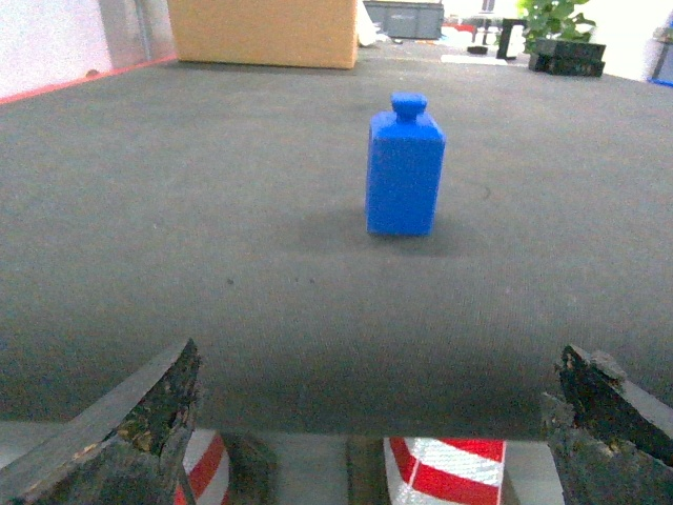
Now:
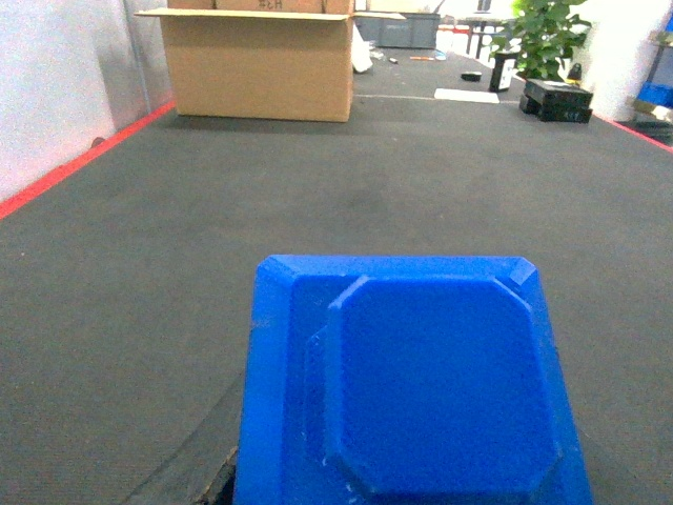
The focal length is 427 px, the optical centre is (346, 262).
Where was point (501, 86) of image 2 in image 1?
[508, 54]
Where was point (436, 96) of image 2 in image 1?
[443, 59]
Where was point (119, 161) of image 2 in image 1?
[114, 83]
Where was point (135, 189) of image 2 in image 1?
[128, 98]
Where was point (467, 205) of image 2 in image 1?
[478, 115]
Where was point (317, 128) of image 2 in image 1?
[320, 72]
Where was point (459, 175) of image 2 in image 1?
[468, 99]
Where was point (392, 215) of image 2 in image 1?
hidden
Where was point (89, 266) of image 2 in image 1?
[71, 136]
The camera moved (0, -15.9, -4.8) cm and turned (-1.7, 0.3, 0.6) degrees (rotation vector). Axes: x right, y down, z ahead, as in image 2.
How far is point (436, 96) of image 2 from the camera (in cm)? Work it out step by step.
Same point in image 1: (443, 59)
Lens distortion: small
Corrected for the turn = (443, 59) rotated by (1.7, -0.3, -0.6) degrees = (440, 42)
Shift in y = 42 − 96 = -54 px
Pixels from centre = 42 − 262 = -220 px
Depth = (focal length × move down − pixels from centre × move ahead) ÷ shift = (427 × (-15.9) − (-220) × (-4.8)) ÷ (-54) = (-6789.3 − 1056) ÷ (-54) = -7845.3 ÷ (-54) = 145.3 cm
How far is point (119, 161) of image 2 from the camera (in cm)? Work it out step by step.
Same point in image 1: (114, 83)
Lens distortion: small
Corrected for the turn = (114, 83) rotated by (1.7, -0.3, -0.6) degrees = (106, 70)
Shift in y = 70 − 161 = -91 px
Pixels from centre = 70 − 262 = -192 px
Depth = (focal length × move down − pixels from centre × move ahead) ÷ shift = (427 × (-15.9) − (-192) × (-4.8)) ÷ (-91) = (-6789.3 − 921.6) ÷ (-91) = -7710.9 ÷ (-91) = 84.7 cm
